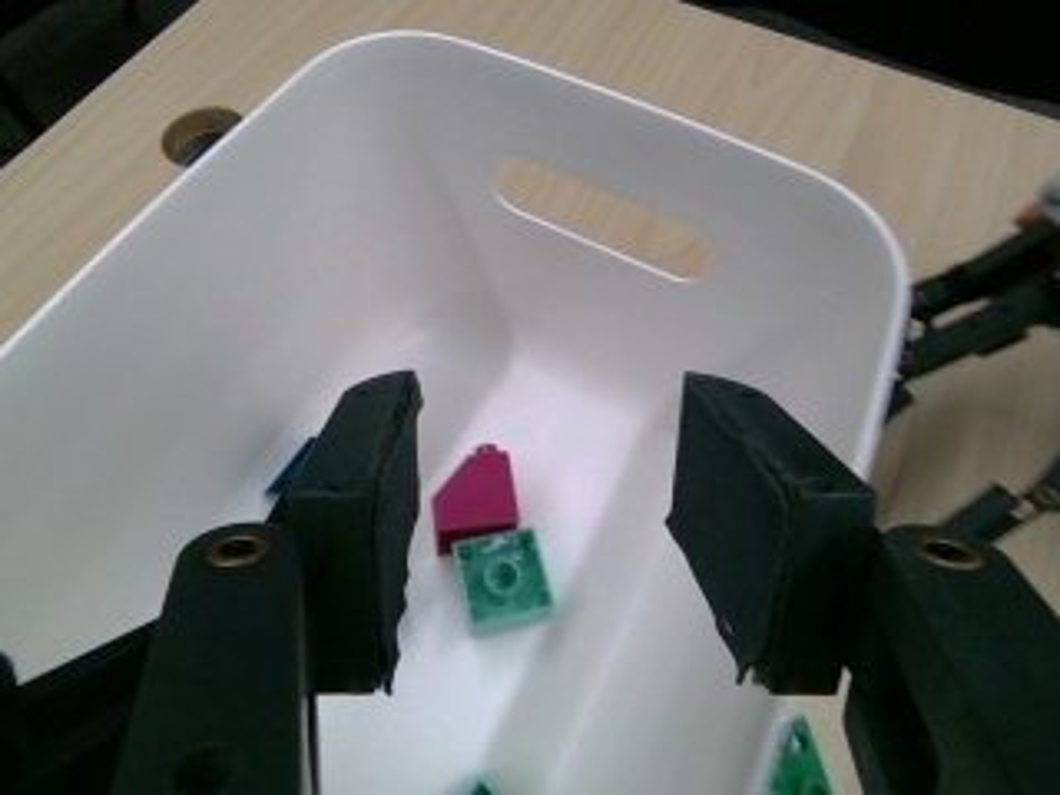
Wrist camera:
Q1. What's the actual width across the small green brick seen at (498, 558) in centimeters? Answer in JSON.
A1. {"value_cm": 2.9}

